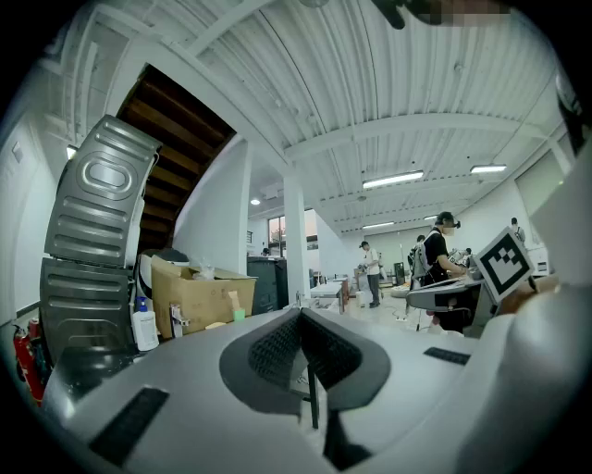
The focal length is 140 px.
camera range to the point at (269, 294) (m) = 1.58
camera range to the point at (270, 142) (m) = 1.52
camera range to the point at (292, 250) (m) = 1.93
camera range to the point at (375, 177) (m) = 2.66
